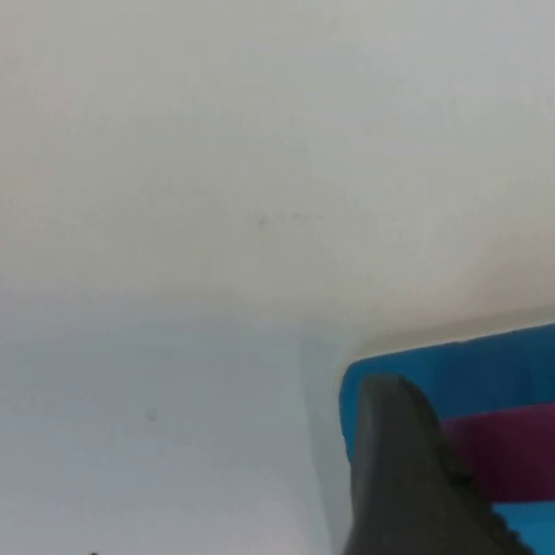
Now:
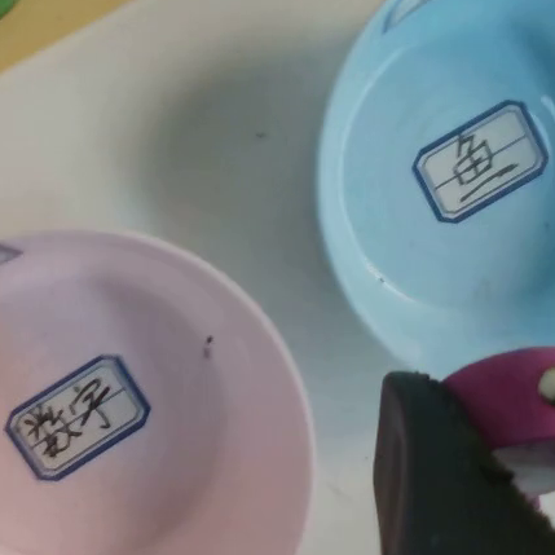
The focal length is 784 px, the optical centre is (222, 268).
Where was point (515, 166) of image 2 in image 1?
out of view
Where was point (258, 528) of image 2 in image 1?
out of view
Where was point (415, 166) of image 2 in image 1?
out of view
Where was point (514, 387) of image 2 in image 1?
on the gripper
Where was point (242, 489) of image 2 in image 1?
out of view
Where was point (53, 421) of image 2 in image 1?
out of view
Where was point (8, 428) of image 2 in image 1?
out of view
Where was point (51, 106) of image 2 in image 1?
out of view
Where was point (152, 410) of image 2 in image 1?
out of view
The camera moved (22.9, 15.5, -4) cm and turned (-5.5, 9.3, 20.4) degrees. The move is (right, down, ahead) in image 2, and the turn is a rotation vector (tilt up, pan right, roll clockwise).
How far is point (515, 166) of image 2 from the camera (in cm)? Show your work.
In image 1: out of view, so can't triangulate
Depth ~ 23.3 cm
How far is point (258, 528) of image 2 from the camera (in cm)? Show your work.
In image 1: out of view, so can't triangulate
Depth ~ 21.7 cm
